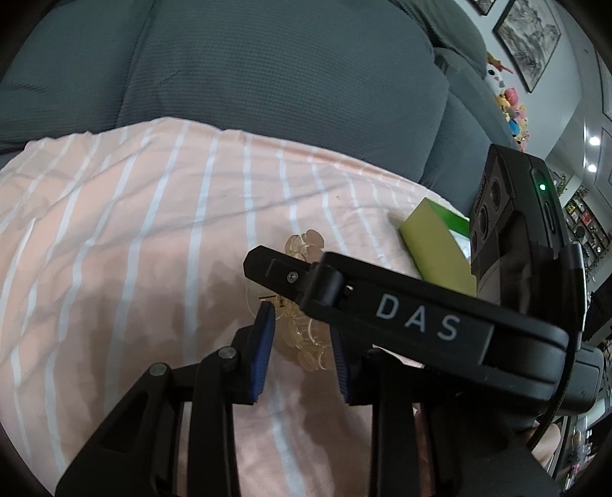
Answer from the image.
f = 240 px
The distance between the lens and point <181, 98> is 25.8 cm.
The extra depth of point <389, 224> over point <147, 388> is 29.6 cm.
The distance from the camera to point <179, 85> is 24.3 cm.
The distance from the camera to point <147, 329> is 13.0 cm.
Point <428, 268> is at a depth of 28.3 cm.
